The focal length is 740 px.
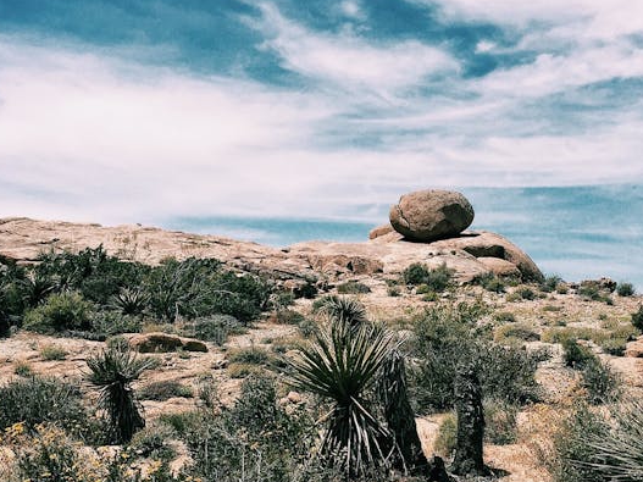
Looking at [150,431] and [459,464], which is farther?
[150,431]

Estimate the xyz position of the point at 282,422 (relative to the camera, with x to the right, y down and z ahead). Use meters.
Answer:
(-0.48, 2.30, 9.24)

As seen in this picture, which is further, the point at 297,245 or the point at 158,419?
the point at 297,245

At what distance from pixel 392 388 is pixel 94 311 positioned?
61.7 ft

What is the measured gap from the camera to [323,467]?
9730 mm

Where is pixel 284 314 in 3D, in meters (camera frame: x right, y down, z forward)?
(-1.39, 2.90, 28.99)

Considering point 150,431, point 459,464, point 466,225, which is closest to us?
point 459,464

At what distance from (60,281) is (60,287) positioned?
0.65 metres

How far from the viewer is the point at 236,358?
68.1 ft

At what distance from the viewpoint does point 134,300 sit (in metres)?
29.2

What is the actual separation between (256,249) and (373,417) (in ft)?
121

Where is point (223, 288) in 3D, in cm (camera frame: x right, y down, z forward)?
(-403, 204, 3144)

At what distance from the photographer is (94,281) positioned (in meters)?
31.3

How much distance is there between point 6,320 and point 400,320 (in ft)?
41.9

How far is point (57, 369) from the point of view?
64.6 feet

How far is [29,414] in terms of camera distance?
14.1 m

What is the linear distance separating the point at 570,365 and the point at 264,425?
480 inches

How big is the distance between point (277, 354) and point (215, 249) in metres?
24.8

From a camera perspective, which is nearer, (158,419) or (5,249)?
(158,419)

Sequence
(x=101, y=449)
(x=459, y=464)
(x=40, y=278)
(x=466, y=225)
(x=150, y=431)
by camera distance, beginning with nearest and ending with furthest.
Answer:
1. (x=101, y=449)
2. (x=459, y=464)
3. (x=150, y=431)
4. (x=40, y=278)
5. (x=466, y=225)

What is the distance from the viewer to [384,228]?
170ft

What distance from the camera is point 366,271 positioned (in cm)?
4222

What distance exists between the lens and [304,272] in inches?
1654
